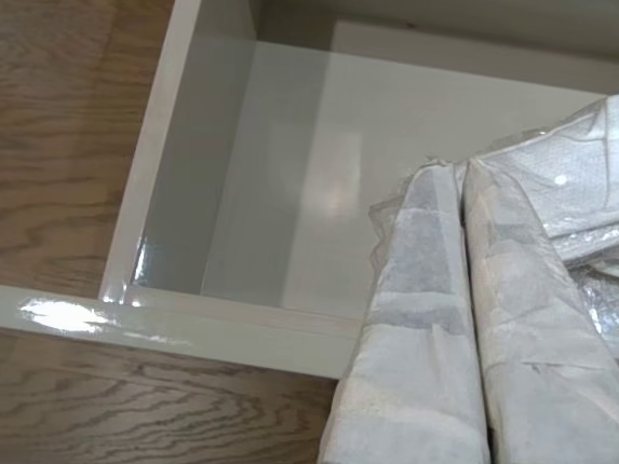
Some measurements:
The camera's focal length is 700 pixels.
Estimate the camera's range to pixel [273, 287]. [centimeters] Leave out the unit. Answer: 54.8
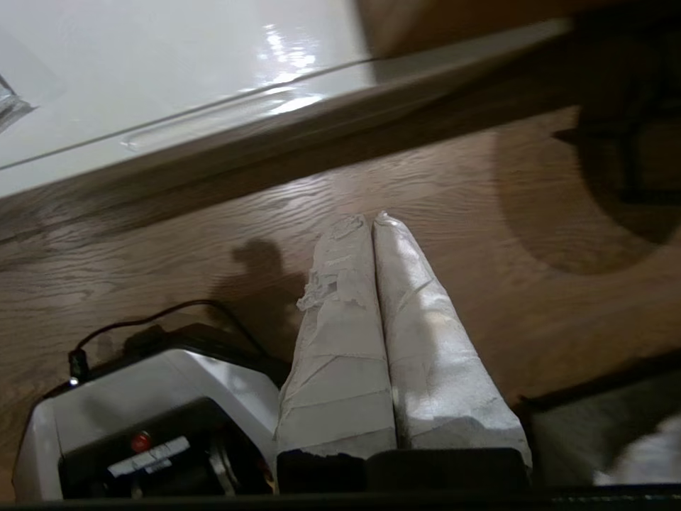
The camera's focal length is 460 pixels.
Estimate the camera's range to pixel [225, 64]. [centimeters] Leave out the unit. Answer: 31.3
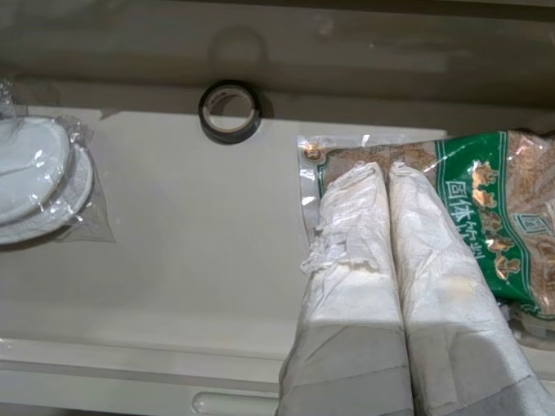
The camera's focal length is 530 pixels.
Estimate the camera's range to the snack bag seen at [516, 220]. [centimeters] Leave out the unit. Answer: 45.3
